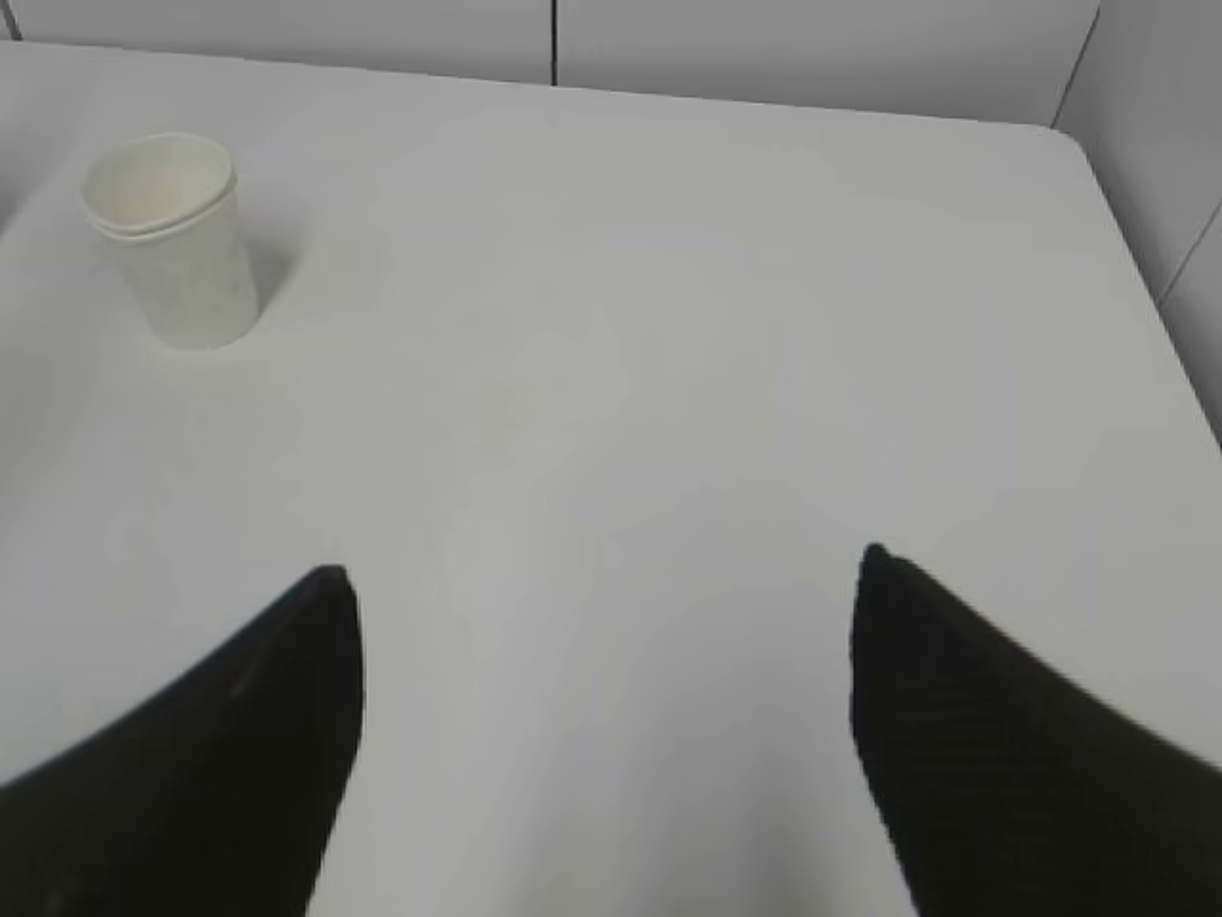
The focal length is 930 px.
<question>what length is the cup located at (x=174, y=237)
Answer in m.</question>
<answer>0.105 metres</answer>
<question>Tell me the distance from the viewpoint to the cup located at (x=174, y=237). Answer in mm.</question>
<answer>433 millimetres</answer>
